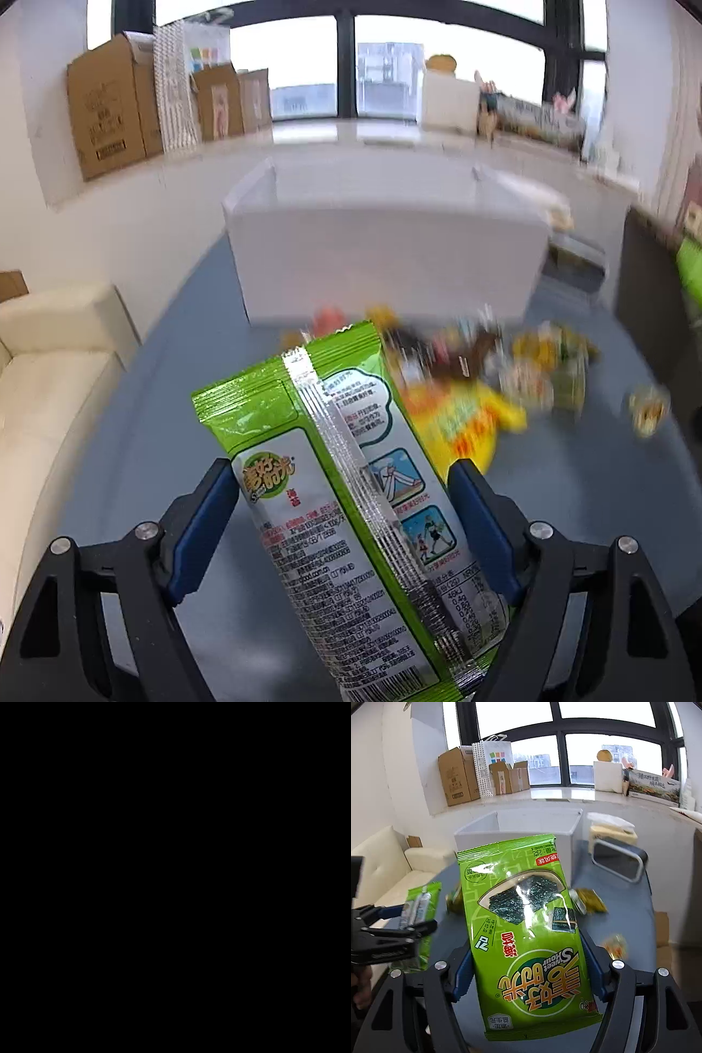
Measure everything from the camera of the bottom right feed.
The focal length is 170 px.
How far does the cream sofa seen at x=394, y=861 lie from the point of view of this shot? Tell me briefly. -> Looks like 100.3 cm.
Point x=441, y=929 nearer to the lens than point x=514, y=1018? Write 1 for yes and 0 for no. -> 0
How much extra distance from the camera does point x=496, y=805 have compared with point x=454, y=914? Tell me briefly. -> by 36.8 cm
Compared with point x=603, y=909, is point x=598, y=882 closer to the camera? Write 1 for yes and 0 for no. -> 0
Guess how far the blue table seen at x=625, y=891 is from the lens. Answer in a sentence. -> Its depth is about 30.3 cm.
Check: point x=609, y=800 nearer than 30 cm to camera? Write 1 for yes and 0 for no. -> 0
